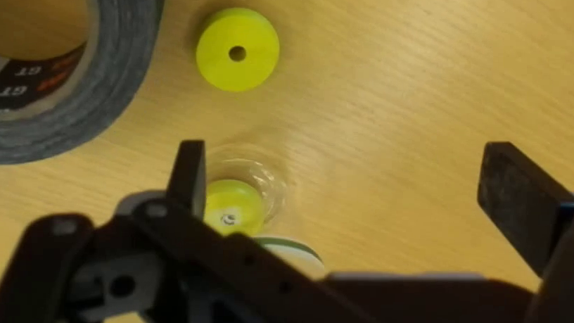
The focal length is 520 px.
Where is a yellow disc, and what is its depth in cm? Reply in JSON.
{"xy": [237, 51], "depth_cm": 22.4}
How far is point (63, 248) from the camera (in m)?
0.100
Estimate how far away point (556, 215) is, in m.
0.123
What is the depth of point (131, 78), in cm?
18.1
